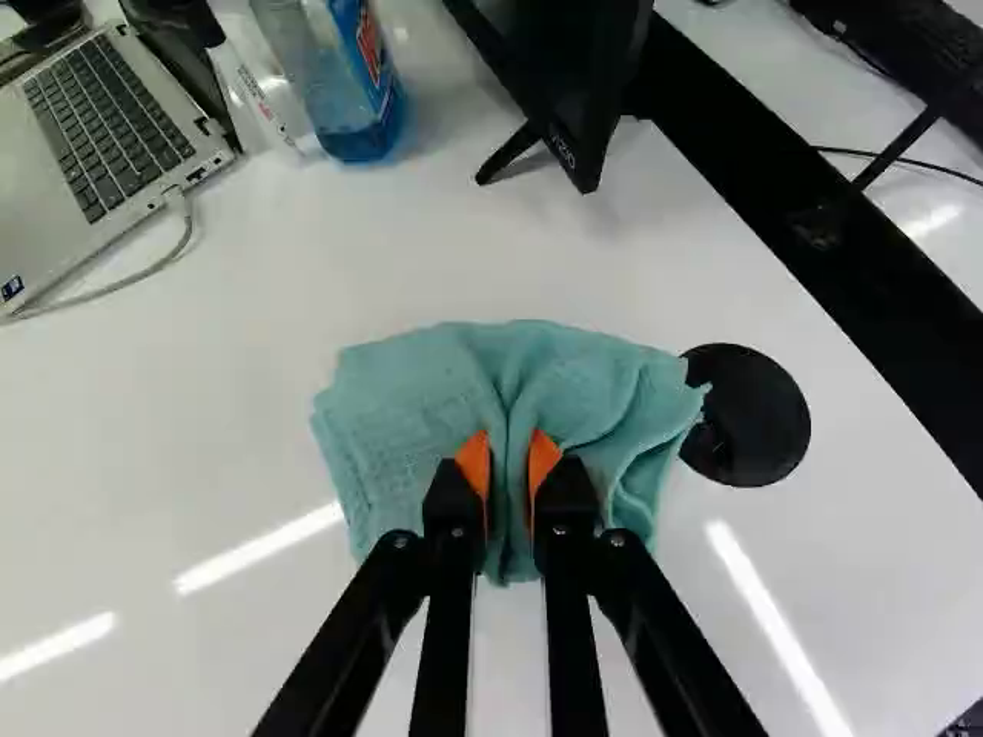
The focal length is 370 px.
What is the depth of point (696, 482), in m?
0.21
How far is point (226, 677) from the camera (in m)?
0.18
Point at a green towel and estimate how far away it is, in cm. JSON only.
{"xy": [407, 413], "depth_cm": 20.4}
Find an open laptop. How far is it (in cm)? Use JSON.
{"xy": [115, 132], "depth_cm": 31.0}
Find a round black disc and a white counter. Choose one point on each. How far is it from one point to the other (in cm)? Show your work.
Round black disc: pixel (751, 430), depth: about 21.6 cm
White counter: pixel (231, 384), depth: about 24.1 cm
Offset across the image: about 32.9 cm
Depth offset = 24.1 - 21.6 = 2.5 cm
Distance = sqrt(offset across the image^2 + depth offset^2) = sqrt(32.9^2 + 2.5^2) = 33.0 cm
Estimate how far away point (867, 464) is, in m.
0.21
